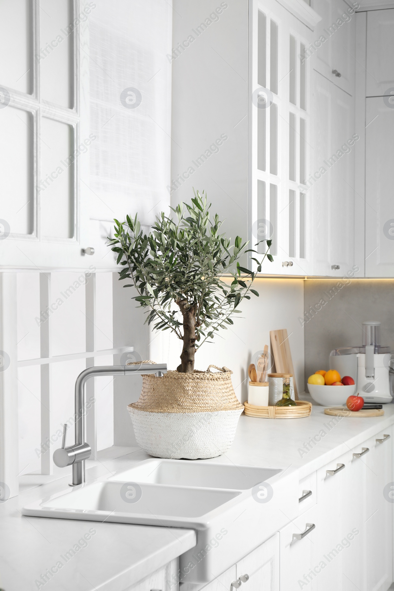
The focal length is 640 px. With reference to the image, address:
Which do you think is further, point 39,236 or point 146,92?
point 146,92

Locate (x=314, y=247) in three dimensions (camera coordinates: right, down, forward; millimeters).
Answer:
(533, -217, 2900)

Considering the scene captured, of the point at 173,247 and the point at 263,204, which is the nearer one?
the point at 173,247

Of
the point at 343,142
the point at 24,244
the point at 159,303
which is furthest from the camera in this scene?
the point at 343,142

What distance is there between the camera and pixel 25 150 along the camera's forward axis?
5.05 ft

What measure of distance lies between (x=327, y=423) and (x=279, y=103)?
4.30 feet

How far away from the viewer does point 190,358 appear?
2.09 metres

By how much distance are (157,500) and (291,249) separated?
130cm

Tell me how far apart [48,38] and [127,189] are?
0.56 meters

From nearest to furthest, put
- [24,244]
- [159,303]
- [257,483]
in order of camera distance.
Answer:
1. [24,244]
2. [257,483]
3. [159,303]

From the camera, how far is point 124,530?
4.56ft

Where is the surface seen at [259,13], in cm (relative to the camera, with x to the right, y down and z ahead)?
(23, -104, 235)

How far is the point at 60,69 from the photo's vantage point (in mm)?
1643

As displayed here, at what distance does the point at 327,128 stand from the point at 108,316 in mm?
1739

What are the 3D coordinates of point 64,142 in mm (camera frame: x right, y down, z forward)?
(-346, -397, 1666)

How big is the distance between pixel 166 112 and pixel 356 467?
60.2 inches

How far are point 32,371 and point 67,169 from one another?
187cm

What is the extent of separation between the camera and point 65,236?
1659 millimetres

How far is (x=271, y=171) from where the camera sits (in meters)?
2.47

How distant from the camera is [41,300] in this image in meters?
2.30

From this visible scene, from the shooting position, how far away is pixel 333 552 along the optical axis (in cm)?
226

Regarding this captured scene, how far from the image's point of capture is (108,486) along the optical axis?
175cm

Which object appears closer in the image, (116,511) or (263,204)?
(116,511)
